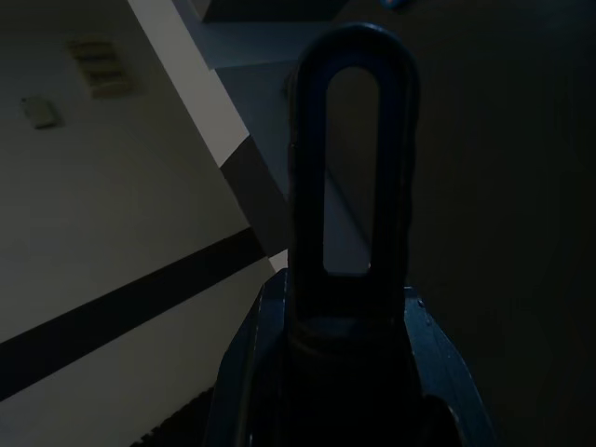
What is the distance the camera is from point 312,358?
6.8 cm

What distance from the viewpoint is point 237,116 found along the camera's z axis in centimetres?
72.5

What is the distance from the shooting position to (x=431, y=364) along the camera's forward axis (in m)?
0.066

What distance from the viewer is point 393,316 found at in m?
0.072

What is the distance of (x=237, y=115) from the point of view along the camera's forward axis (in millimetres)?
725

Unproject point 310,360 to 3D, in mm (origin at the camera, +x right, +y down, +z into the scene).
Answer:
(2, 24, 68)

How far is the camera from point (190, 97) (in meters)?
0.831

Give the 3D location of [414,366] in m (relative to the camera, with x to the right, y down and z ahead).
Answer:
(0.020, 0.025, 0.066)

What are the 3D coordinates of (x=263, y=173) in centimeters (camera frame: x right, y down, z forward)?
(-7.4, -10.3, 74.3)

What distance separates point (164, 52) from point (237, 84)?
0.848ft

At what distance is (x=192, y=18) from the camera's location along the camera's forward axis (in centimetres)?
76.5

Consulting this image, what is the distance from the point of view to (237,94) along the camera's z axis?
0.720 m

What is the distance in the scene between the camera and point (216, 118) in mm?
784
